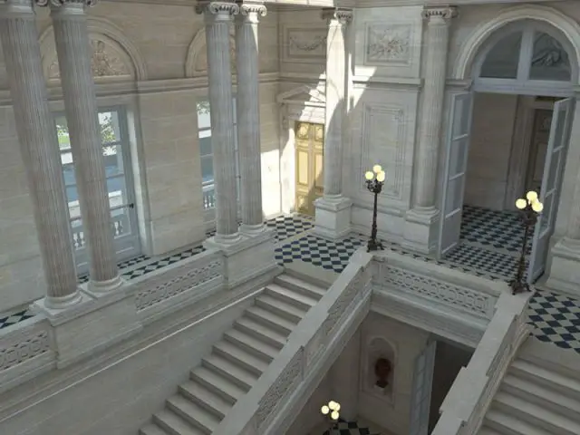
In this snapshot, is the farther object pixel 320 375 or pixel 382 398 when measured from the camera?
pixel 382 398

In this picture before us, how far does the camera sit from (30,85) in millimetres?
6348

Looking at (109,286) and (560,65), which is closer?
(109,286)

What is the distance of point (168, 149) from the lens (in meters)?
10.4

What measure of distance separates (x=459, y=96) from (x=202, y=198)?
5585mm

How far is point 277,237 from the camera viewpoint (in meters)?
11.8

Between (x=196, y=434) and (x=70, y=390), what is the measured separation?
85.7 inches

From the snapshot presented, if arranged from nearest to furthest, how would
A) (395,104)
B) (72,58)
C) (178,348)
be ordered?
(72,58) → (178,348) → (395,104)

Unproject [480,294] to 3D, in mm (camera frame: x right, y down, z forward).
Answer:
(2988, 1214, 8180)

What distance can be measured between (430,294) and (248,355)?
326 cm

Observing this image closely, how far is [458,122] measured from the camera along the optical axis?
9953 millimetres

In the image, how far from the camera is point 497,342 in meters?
7.25

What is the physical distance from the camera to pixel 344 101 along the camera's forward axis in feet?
37.0

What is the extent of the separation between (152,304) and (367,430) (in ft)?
19.4

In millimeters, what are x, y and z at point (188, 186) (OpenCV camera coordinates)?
(-2131, -653, 10914)

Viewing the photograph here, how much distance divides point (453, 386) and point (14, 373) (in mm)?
5755

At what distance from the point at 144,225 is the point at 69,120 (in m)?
3.80

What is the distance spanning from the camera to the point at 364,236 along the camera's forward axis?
11.7 m

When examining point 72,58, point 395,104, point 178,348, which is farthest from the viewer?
point 395,104

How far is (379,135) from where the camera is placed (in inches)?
435

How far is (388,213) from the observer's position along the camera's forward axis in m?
11.3

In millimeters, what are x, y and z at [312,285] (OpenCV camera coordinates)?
(413, 1255, 9711)

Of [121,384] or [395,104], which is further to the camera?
[395,104]
